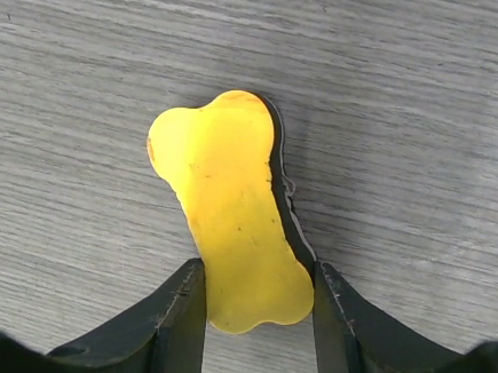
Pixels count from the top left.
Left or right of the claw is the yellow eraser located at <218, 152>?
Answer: Left
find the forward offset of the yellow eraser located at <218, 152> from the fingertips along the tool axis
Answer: 1.2 cm
